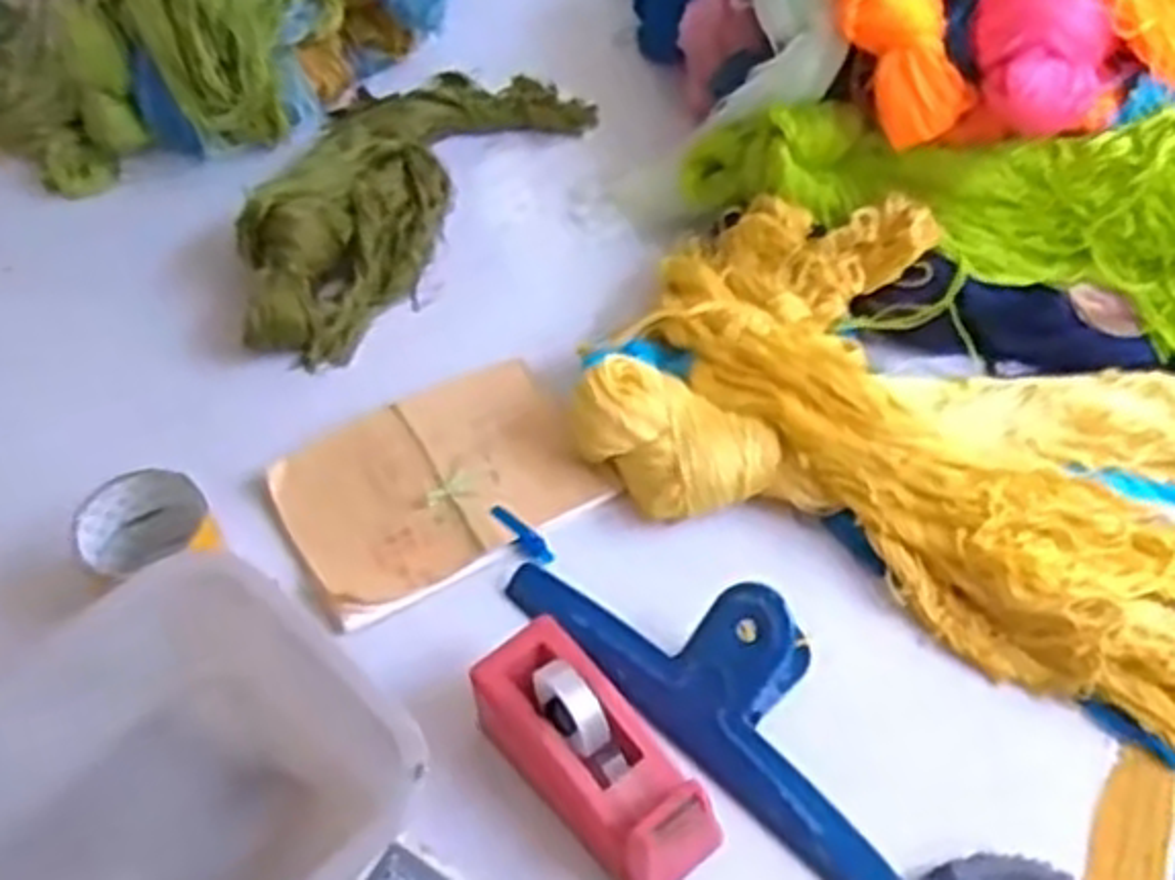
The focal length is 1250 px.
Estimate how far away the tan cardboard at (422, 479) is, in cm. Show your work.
Endpoints: (295, 550), (564, 410)
Actual span ~ 20.5 cm
Span in the image = sqrt((564 - 295)**2 + (550 - 410)**2) = 303 px
Distance = focal length * actual span / span in the image = 1250 * 20.5 / 303 = 84.6 cm
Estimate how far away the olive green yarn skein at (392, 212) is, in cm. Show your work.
Endpoints: (246, 345), (524, 76)
Actual span ~ 31.9 cm
Span in the image = sqrt((524 - 246)**2 + (345 - 76)**2) = 387 px
Distance = focal length * actual span / span in the image = 1250 * 31.9 / 387 = 103.0 cm
